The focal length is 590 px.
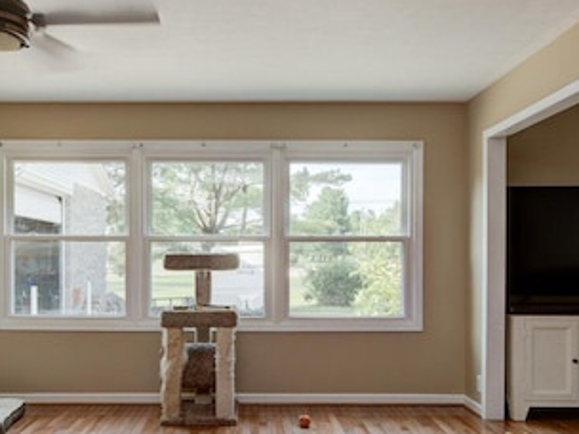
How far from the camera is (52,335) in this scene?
4.87 metres

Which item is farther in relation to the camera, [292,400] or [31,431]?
[292,400]

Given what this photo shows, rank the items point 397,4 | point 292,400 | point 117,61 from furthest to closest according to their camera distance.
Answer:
point 292,400, point 117,61, point 397,4

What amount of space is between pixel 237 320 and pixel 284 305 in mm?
595

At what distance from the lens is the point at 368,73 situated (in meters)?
4.35

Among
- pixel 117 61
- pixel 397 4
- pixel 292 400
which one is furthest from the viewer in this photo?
pixel 292 400

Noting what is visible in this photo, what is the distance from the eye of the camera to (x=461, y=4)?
3.26 meters

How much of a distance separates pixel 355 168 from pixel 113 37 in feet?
7.88

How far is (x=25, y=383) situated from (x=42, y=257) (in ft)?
3.54

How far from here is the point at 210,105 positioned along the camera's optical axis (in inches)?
201

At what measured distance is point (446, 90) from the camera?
486 centimetres

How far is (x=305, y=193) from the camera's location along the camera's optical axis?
5157 mm

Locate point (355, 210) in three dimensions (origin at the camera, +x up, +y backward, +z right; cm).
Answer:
(4, -518, 55)

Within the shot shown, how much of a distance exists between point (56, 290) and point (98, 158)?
119cm

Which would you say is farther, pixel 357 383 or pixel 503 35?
pixel 357 383

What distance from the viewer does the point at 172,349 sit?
436 centimetres

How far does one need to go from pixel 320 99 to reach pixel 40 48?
2.46 meters

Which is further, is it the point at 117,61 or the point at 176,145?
the point at 176,145

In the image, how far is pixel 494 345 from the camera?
15.3 feet

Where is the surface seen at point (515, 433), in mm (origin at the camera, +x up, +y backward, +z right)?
(-1551, -4247, 1601)

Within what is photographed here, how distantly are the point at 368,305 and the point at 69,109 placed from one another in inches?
120

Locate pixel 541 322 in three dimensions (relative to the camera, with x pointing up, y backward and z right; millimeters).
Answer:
(-824, -4653, 1925)

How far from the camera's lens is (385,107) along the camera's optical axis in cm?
520
